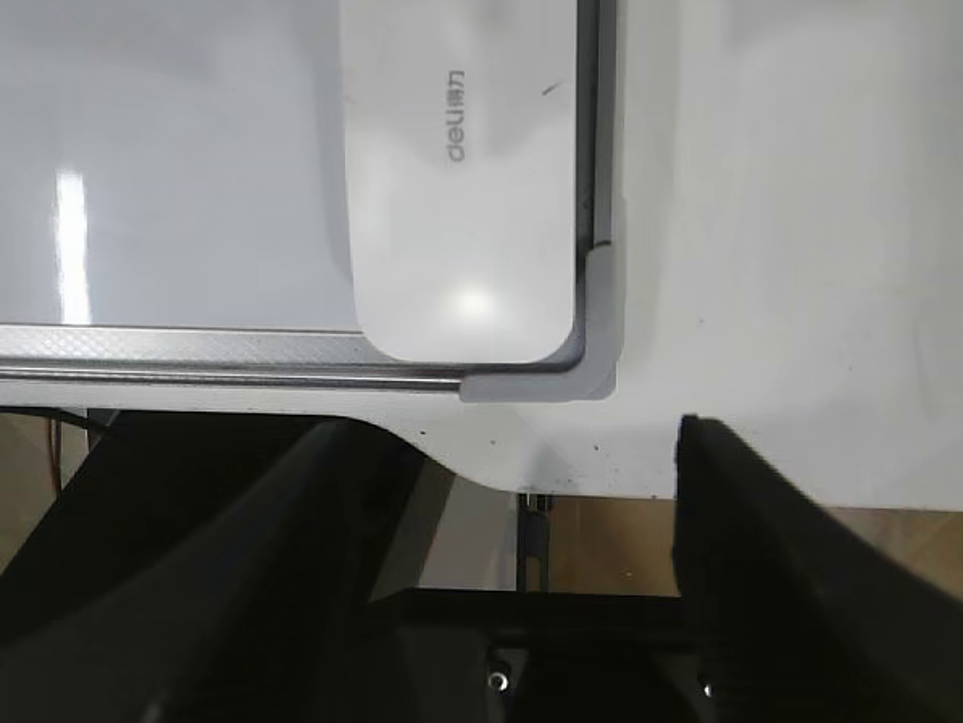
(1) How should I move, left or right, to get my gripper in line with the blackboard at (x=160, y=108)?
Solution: Left, as far as I can tell.
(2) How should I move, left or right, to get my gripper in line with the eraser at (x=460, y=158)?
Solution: Left, as far as I can tell.
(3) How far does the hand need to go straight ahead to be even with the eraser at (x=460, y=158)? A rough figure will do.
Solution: It's 0.10 metres.
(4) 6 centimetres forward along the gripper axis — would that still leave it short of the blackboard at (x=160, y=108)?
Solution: yes
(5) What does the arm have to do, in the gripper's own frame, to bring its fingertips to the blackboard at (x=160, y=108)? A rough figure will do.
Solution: It's 0.10 metres to the left, 0.03 metres up and 0.15 metres forward in the gripper's frame.
